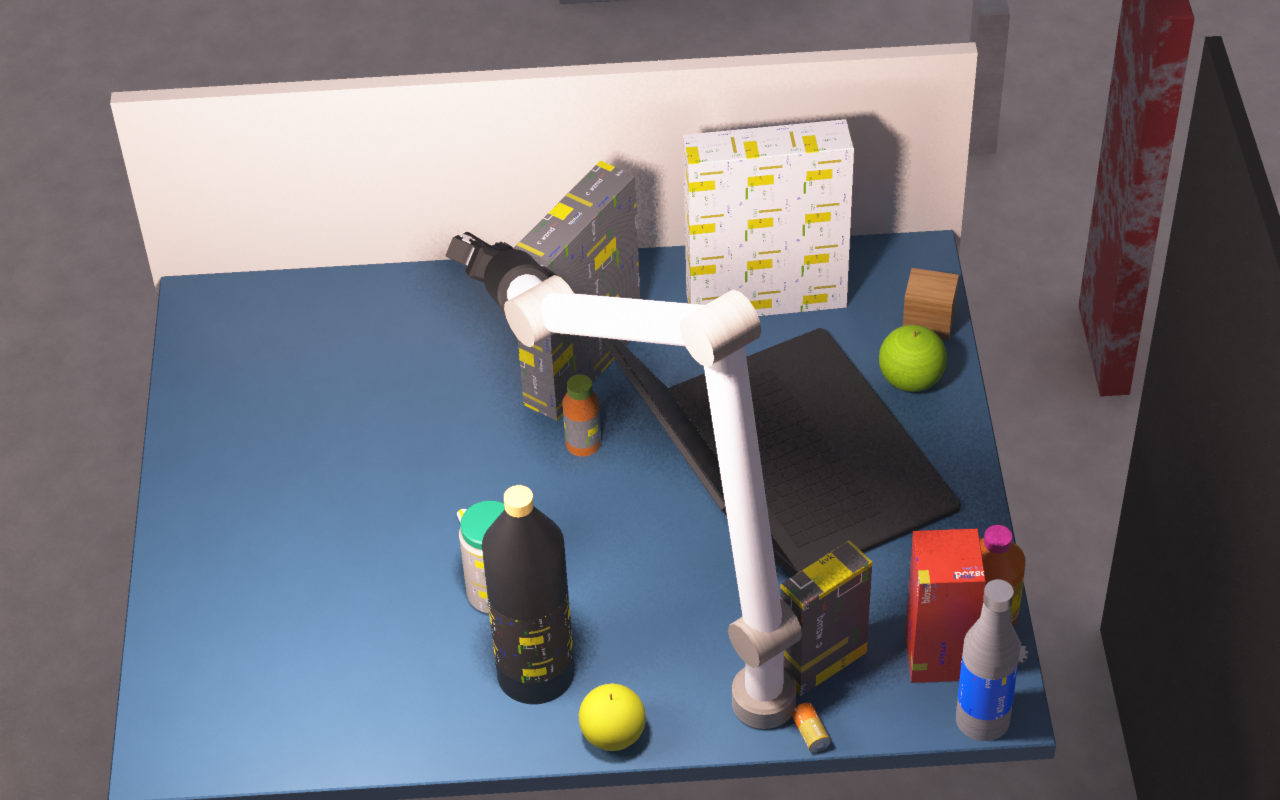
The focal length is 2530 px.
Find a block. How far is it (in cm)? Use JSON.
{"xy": [931, 301], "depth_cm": 314.4}
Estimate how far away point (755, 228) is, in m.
3.11
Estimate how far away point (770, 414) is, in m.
3.10
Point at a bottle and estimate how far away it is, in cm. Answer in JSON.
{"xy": [581, 417], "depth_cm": 302.2}
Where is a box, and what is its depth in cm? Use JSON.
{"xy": [828, 615], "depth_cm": 275.3}
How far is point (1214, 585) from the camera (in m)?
3.25
